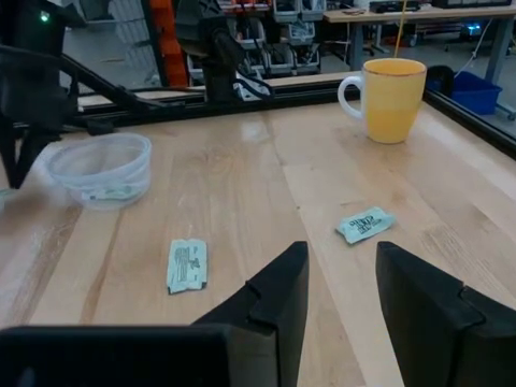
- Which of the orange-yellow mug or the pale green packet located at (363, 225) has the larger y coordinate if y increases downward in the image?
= the pale green packet
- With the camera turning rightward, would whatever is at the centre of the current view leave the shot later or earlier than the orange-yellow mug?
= earlier
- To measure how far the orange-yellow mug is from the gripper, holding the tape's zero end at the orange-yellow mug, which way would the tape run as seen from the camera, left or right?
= left
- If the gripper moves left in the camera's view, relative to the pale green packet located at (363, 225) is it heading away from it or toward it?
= away from it
